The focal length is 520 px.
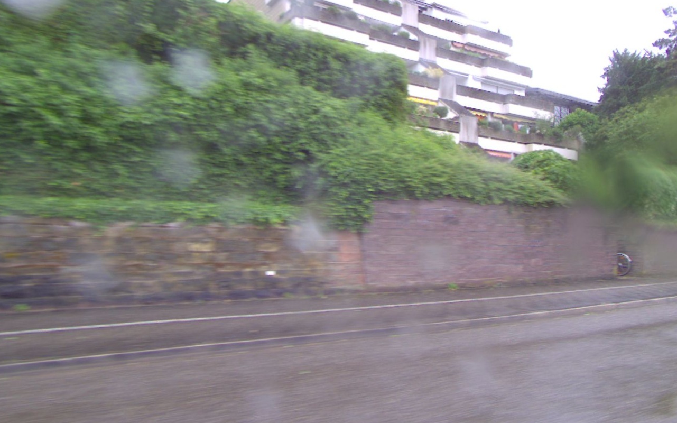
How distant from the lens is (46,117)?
8.33 metres

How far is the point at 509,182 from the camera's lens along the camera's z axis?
12769mm

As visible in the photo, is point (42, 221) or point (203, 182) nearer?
point (42, 221)

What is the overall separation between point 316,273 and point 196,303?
7.93ft

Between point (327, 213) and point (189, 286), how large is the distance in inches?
118

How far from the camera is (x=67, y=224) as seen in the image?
814cm

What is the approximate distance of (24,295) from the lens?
7659 mm

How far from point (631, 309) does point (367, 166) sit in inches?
220

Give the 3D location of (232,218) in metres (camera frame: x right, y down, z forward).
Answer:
(-1.91, 0.11, 9.46)

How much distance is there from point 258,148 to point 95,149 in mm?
2935

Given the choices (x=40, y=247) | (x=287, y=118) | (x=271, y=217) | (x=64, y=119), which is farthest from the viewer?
(x=287, y=118)

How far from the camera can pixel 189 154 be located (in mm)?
9710

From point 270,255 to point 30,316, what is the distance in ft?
12.9

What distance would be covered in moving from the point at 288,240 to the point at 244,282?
3.81 feet

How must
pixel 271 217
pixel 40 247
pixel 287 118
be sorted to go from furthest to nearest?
pixel 287 118, pixel 271 217, pixel 40 247

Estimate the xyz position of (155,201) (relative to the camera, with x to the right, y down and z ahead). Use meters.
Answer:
(-3.08, -0.15, 8.80)

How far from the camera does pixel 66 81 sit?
8.67m

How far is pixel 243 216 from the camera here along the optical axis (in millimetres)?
9531

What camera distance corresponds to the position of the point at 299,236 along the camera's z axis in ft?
33.0

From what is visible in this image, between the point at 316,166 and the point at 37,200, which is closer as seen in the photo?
the point at 37,200

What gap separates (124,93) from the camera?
9.18 meters

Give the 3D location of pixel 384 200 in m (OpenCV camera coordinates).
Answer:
(0.97, -0.22, 11.00)

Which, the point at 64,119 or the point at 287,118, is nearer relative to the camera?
the point at 64,119
